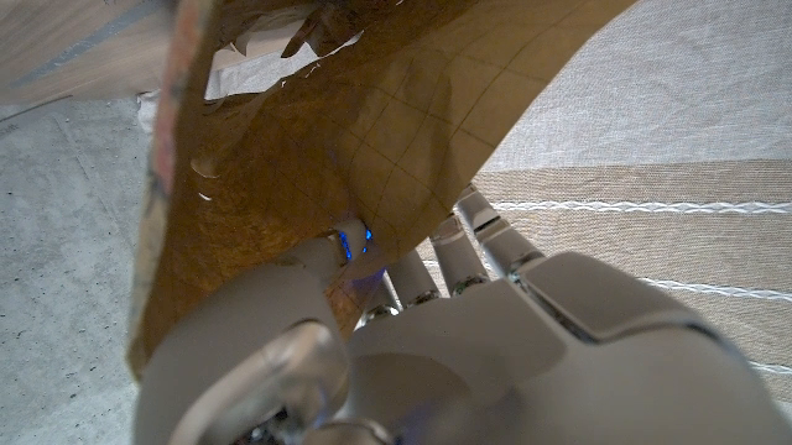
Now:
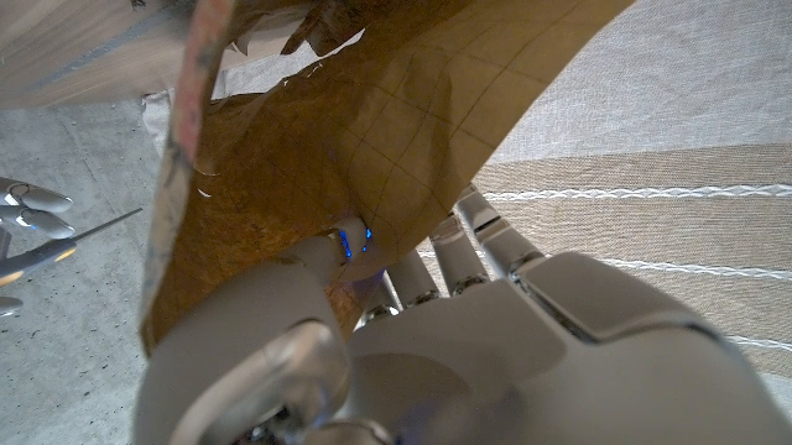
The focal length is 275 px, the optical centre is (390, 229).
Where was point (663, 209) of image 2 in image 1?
[670, 224]
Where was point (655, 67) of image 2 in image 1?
[664, 75]
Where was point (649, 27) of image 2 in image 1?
[658, 33]
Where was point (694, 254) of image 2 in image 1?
[703, 272]
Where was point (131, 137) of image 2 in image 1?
[126, 136]
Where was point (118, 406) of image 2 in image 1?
[105, 408]
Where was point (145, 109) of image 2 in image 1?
[140, 107]
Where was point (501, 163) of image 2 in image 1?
[500, 172]
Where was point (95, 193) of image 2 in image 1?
[88, 192]
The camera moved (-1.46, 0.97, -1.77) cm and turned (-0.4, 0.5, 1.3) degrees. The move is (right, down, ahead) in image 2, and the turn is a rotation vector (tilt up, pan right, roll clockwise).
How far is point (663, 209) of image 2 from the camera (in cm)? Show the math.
Same point in image 1: (670, 224)
Lens distortion: small
Without the rotation = (670, 224) rotated by (0.4, -0.5, -1.3) degrees = (665, 216)
Shift in y = 216 - 209 = 7 px, too small to triangulate
Depth by eye: about 38.8 cm
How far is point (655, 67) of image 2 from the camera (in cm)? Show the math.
Same point in image 1: (664, 75)
Lens distortion: small, but non-square pixels can throw off triangulation
Depth by eye: about 34.0 cm
